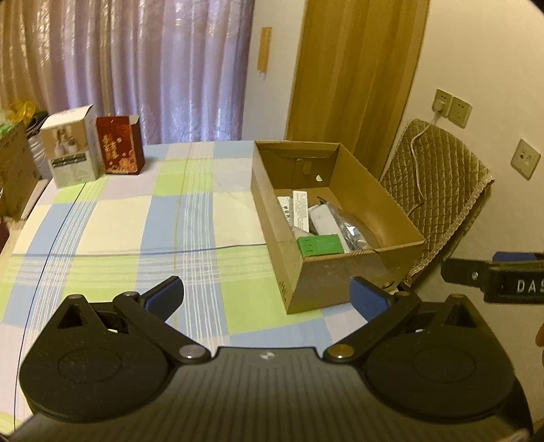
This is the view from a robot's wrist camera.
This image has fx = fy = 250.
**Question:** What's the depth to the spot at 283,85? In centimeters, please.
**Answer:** Maybe 81.5 centimeters.

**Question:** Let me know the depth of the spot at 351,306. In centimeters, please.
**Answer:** Somewhere near 38.4 centimeters.

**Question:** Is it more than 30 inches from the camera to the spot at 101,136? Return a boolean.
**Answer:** False

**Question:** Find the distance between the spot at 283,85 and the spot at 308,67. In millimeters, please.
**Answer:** My estimate is 139 millimeters.

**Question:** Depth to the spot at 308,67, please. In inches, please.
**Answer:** 27.4 inches from the camera.

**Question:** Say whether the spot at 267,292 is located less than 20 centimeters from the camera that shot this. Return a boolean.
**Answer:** False

